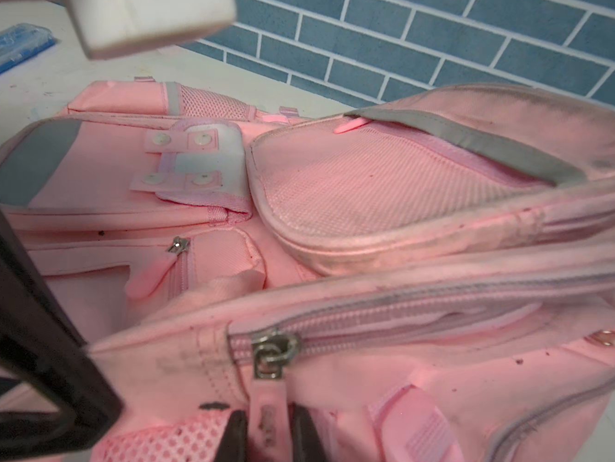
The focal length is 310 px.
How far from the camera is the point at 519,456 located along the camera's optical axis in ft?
0.431

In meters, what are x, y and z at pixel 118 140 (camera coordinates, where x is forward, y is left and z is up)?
(0.230, 0.150, 0.066)

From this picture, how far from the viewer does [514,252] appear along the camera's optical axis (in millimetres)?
100

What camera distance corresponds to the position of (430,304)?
0.305 feet

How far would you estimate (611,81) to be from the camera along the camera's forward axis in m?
0.458

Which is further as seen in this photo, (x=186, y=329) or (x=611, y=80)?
(x=611, y=80)

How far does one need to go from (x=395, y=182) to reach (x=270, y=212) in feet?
0.199

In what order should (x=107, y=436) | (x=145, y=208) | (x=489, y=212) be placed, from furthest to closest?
(x=145, y=208) > (x=489, y=212) > (x=107, y=436)

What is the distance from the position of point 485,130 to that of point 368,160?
57 mm

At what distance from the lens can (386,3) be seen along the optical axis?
1.524ft

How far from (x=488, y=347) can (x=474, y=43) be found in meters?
0.468

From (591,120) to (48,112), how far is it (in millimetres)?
465

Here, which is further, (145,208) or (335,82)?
(335,82)

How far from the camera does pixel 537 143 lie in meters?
0.148

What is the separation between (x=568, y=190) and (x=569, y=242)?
15 millimetres

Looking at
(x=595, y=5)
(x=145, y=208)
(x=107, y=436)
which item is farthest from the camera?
(x=595, y=5)

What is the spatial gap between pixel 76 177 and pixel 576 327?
26.9 cm

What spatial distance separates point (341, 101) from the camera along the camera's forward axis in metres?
0.556

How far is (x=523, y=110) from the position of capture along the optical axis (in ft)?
0.559

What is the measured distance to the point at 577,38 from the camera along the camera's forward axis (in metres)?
0.443

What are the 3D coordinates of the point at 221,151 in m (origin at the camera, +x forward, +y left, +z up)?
(0.245, 0.070, 0.059)

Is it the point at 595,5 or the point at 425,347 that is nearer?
the point at 425,347

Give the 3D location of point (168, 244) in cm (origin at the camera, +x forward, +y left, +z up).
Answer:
(17.2, 8.2, -0.8)
